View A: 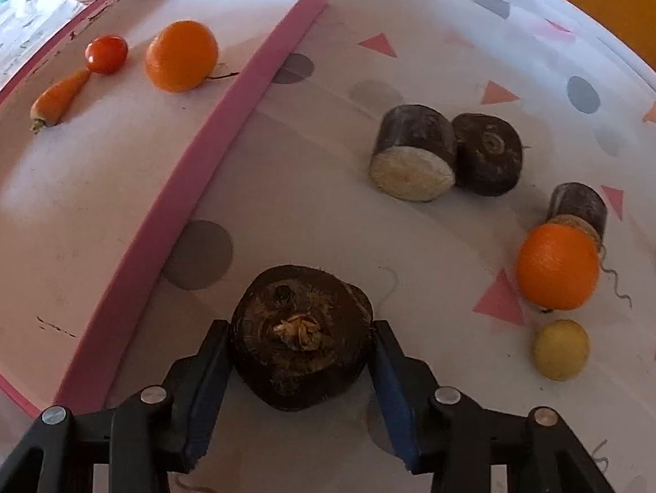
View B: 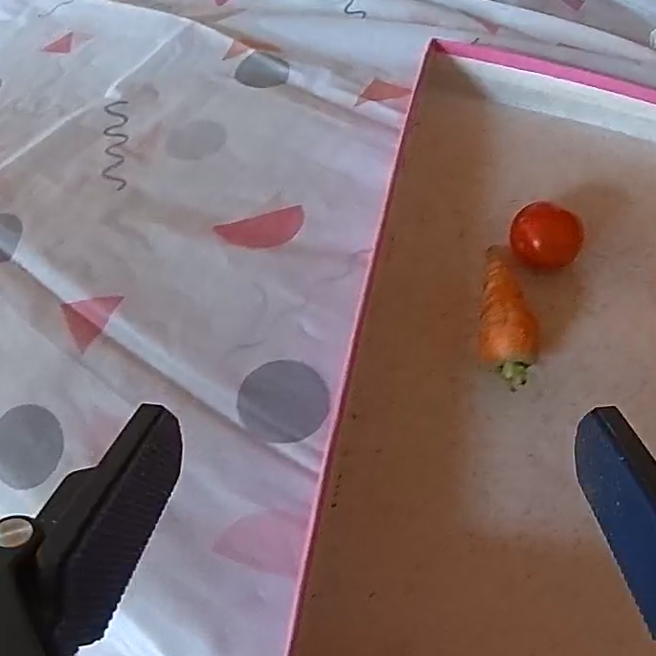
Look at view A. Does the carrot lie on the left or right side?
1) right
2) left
2) left
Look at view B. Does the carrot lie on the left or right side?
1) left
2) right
2) right
